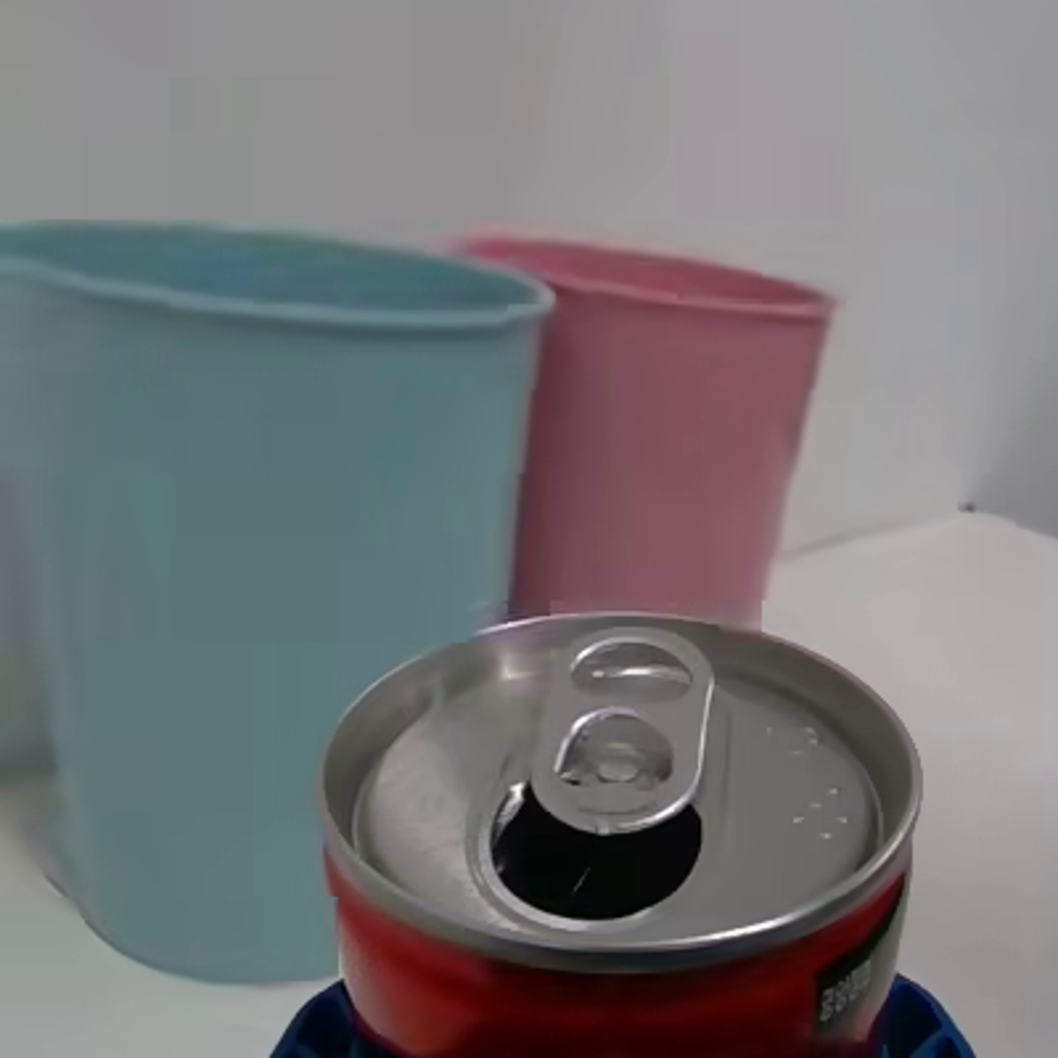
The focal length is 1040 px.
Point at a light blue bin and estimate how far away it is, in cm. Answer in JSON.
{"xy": [226, 498], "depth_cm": 26.5}
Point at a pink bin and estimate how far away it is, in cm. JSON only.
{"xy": [662, 435], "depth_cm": 39.2}
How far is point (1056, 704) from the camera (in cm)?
63.2
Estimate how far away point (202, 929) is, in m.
0.327
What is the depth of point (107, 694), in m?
0.297
